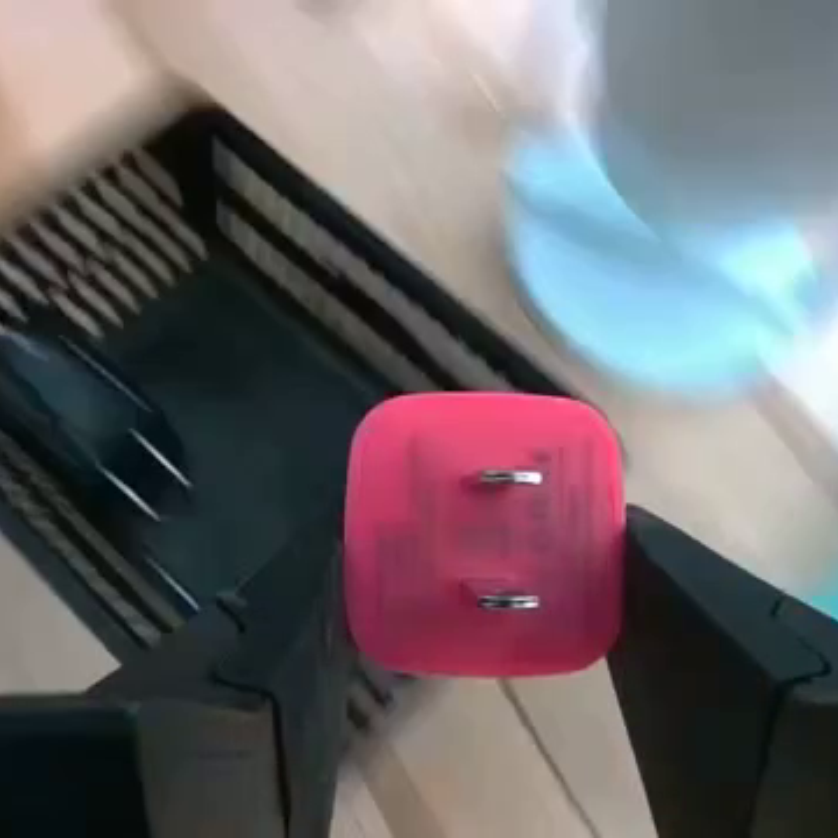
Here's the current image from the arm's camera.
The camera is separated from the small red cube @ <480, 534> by 4 in.
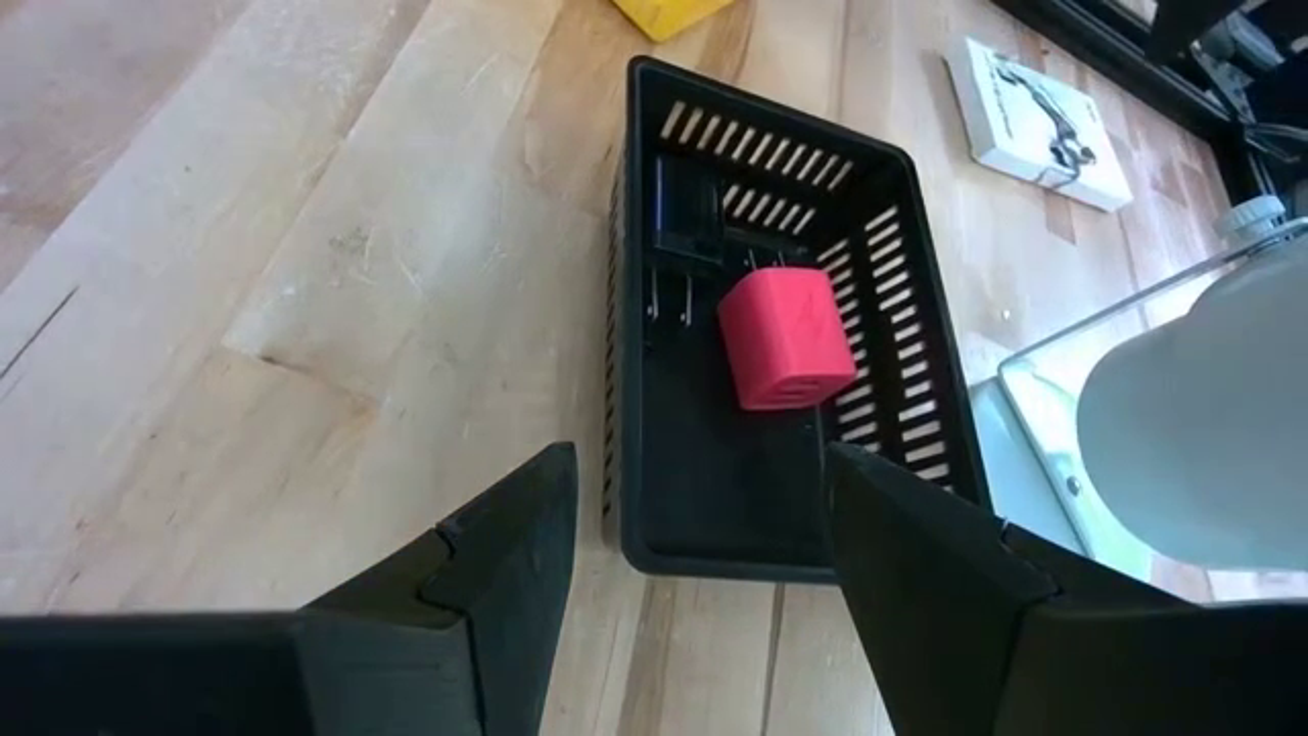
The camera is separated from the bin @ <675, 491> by 8 in.
